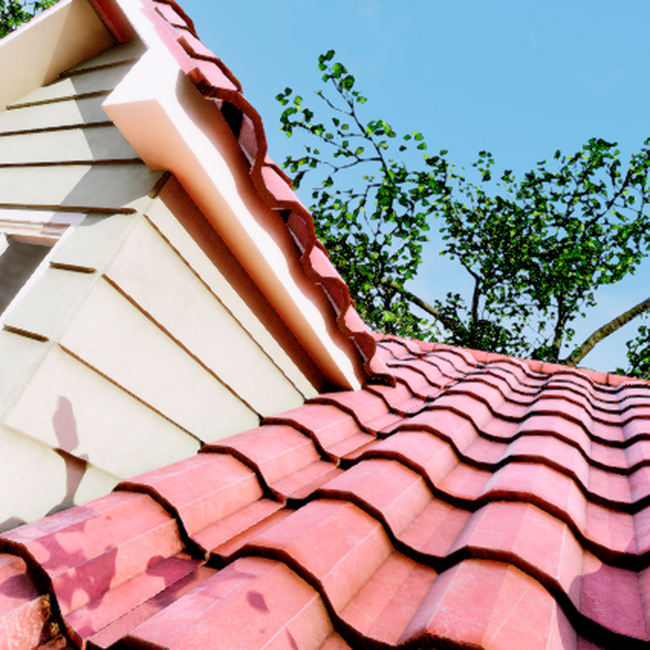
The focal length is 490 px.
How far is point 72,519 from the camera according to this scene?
139 cm

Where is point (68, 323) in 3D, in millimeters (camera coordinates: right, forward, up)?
(-774, 1406, 7)

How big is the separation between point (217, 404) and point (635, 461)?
6.46 ft

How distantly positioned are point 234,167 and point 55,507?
1250mm

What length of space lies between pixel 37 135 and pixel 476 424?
273 cm

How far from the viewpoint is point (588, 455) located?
2.55 metres

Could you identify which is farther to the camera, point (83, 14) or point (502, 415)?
point (502, 415)

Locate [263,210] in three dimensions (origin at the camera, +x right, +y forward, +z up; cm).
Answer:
(-25, 190, 46)

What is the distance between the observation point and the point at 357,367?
2966 mm

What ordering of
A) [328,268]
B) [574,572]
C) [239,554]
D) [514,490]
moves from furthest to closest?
[328,268]
[514,490]
[574,572]
[239,554]

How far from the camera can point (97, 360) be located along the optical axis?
4.92 ft

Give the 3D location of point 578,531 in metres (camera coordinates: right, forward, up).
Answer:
(0.85, 1.81, -0.69)

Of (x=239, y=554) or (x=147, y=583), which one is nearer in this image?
(x=147, y=583)

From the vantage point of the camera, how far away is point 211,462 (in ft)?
6.08

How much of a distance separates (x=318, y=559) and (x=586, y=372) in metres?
4.11

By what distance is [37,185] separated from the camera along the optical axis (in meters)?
1.93

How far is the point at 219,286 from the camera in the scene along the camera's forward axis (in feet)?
6.45

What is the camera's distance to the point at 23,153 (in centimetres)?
217

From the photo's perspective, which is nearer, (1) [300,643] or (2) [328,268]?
(1) [300,643]

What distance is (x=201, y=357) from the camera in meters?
1.94

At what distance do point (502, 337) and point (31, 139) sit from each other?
11504mm

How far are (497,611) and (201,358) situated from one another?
1251mm

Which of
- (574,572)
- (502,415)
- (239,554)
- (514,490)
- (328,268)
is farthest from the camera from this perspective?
(502,415)
